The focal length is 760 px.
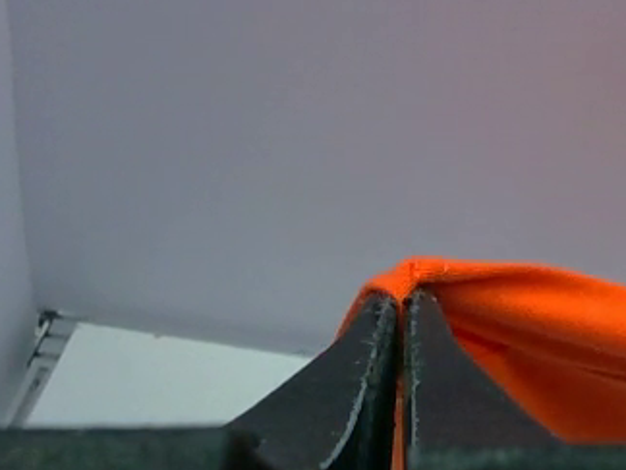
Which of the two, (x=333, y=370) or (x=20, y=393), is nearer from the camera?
(x=333, y=370)

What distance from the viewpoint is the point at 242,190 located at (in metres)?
0.80

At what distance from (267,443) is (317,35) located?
63.6 cm

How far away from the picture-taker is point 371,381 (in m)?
0.10

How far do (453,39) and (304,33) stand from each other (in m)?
0.13

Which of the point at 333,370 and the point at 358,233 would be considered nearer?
the point at 333,370

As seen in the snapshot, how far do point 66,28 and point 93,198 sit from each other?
186mm

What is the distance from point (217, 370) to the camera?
0.88 m

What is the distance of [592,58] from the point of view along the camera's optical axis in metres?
0.66

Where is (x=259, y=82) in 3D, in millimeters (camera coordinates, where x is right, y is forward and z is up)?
(-48, 716, 143)

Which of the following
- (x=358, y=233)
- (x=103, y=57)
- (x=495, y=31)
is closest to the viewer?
(x=495, y=31)

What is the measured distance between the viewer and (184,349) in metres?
0.90

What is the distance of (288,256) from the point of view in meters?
0.84

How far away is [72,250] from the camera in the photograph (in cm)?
87.0

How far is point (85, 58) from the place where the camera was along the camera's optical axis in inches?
28.50

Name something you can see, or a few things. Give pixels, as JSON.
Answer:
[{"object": "orange cloth", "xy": [623, 352]}]

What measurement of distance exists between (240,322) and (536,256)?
35.3 cm

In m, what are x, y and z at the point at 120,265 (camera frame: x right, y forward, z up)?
(-0.208, 0.877, -0.033)
